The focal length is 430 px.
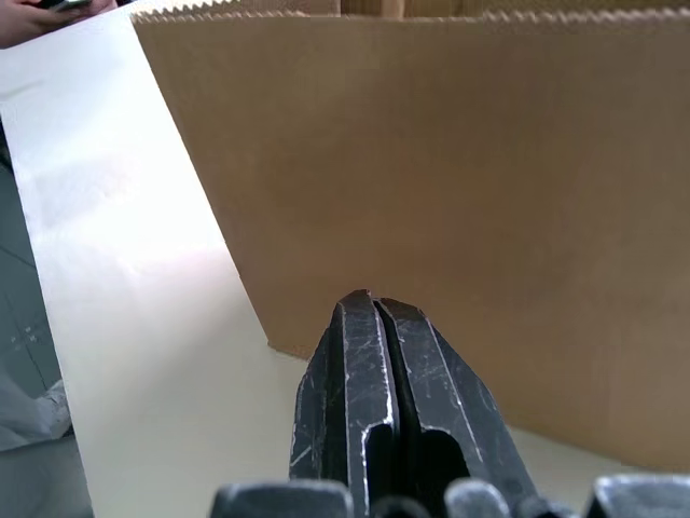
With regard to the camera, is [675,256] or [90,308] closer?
[675,256]

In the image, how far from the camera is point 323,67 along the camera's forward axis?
3.22 inches

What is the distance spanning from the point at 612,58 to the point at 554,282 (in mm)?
45

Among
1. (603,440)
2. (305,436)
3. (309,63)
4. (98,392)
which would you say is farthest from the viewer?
(98,392)

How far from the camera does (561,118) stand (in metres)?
0.071

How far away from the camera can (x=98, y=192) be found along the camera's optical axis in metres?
0.266

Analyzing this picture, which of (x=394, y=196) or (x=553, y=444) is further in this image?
(x=553, y=444)

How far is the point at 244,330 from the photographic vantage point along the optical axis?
180mm

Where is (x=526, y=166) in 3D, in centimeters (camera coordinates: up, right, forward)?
(1.7, 3.4, 7.7)

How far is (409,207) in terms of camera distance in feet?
0.305

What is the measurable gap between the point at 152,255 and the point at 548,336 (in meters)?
0.191

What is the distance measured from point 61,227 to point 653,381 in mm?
287

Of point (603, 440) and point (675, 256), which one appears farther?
point (603, 440)

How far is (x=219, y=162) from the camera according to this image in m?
0.109

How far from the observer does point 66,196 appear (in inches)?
10.59

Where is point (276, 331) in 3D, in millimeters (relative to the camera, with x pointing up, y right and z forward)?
(-26, -23, 154)

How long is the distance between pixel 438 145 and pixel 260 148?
4.3 cm

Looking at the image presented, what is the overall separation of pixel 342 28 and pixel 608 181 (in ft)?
0.179

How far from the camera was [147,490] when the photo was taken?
145 millimetres

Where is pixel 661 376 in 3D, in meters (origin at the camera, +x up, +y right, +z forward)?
(-0.027, 0.075, 0.098)

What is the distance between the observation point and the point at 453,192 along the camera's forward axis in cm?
8.6

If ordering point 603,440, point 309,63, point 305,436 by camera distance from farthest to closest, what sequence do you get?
point 603,440 > point 309,63 > point 305,436

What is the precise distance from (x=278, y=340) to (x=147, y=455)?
6.3 cm
